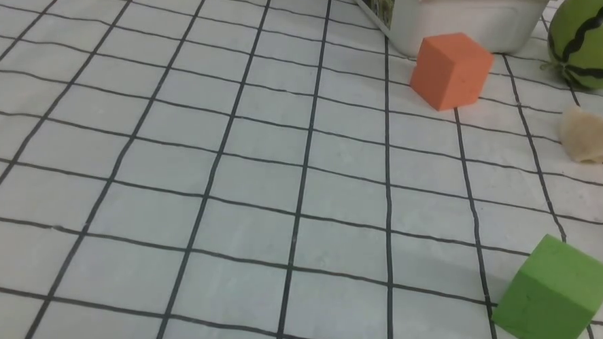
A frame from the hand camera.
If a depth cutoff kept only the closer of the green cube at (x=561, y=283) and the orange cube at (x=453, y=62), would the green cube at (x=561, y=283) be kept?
Yes.
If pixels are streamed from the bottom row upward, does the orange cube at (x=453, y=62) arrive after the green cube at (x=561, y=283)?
Yes.
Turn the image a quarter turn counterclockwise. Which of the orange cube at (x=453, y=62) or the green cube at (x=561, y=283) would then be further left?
The orange cube.
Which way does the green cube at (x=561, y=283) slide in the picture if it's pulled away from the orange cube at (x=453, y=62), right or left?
Right.
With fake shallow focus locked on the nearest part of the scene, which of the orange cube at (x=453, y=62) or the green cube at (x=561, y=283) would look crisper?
The green cube.
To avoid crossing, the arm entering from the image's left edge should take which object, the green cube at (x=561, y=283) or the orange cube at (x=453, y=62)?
The orange cube.
